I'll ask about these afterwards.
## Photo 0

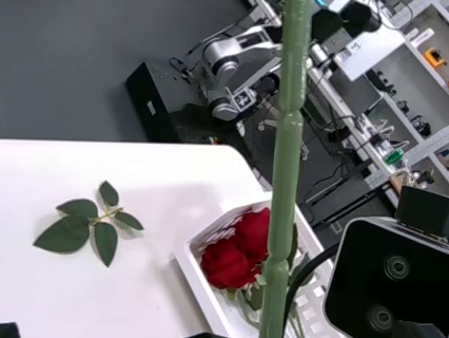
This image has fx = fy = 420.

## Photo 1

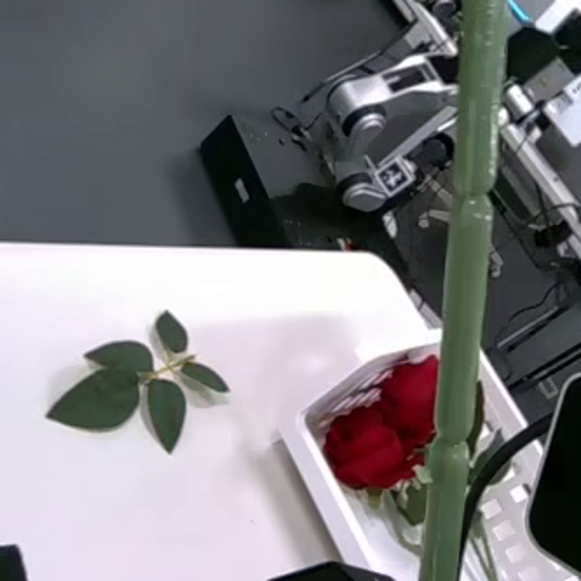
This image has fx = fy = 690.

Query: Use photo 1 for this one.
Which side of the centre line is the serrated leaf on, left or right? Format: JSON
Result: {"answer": "left"}
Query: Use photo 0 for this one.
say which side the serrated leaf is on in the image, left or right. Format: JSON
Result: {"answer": "left"}
